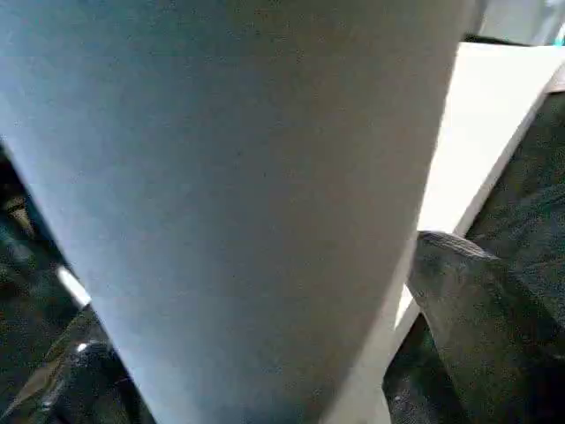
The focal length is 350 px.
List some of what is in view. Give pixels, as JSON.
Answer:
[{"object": "tube", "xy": [248, 177]}]

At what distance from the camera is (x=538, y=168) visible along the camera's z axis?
198 millimetres

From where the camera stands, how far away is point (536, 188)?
18.4 centimetres

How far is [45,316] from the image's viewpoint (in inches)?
5.78

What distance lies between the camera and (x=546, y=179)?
7.43 inches

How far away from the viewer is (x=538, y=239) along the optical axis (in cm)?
15.4

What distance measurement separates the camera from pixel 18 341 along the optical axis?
0.455 feet
